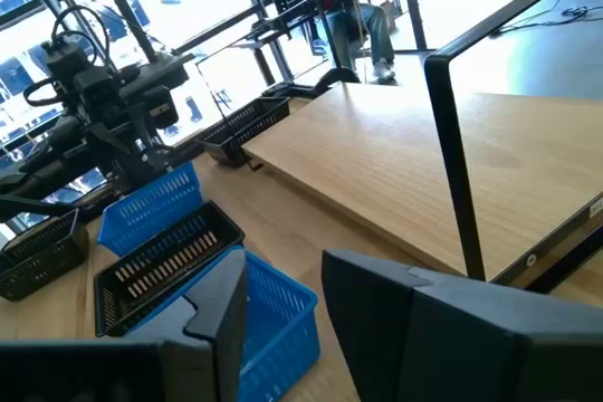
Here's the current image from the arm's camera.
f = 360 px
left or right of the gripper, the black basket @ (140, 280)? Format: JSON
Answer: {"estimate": "left"}
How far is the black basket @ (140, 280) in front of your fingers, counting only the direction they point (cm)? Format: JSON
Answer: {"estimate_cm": 27.0}
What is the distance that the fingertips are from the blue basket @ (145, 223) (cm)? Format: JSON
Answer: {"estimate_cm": 39.4}
